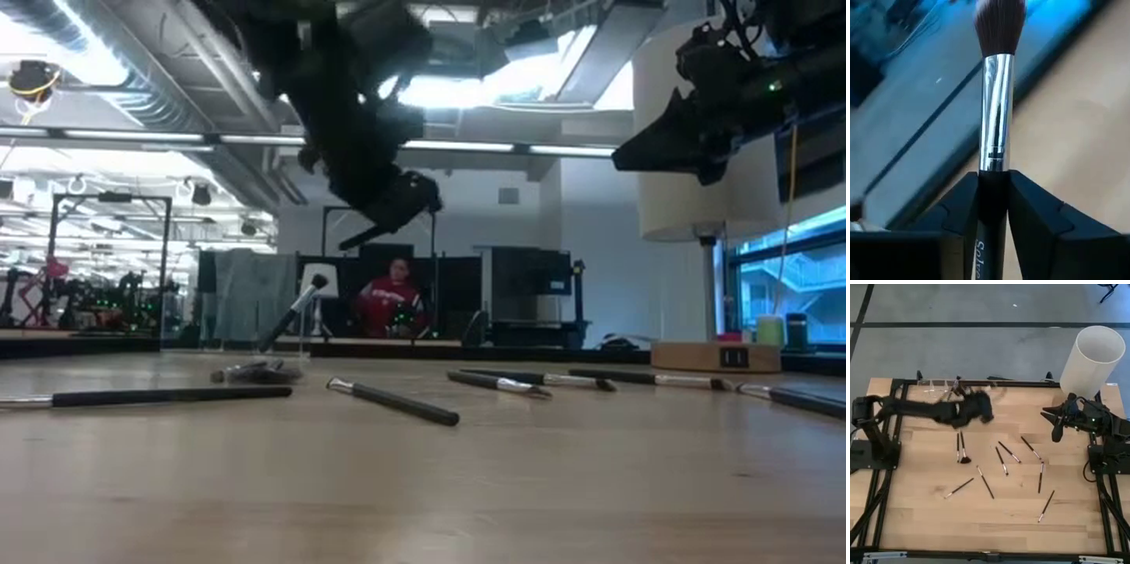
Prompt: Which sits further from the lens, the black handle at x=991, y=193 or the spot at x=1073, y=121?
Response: the spot at x=1073, y=121

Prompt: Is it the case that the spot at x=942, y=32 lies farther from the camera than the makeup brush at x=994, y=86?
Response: yes

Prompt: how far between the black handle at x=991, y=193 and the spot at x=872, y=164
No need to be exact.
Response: 2.00 metres

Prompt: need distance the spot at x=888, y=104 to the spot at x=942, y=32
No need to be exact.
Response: 0.91 metres

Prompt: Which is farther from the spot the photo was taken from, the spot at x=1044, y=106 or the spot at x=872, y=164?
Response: the spot at x=872, y=164

